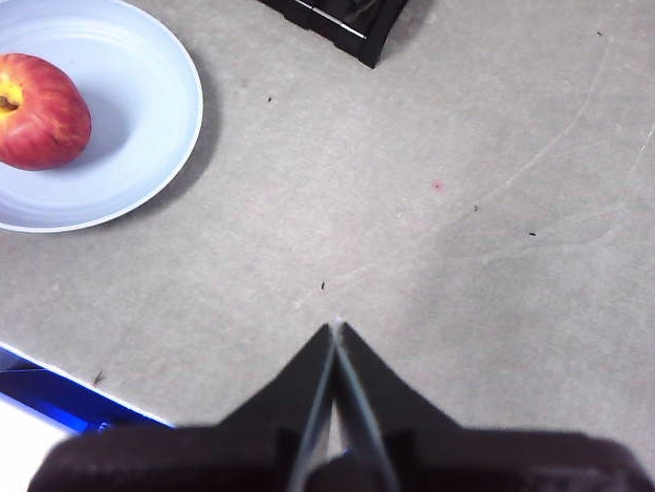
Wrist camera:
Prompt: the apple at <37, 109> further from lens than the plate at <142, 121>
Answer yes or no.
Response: no

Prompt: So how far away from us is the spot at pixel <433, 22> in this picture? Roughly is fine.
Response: 456 mm

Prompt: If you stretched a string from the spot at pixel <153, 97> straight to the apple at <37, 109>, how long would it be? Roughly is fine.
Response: 102 mm

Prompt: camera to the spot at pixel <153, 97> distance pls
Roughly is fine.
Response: 379 mm

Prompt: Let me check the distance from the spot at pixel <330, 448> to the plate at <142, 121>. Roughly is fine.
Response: 279 mm

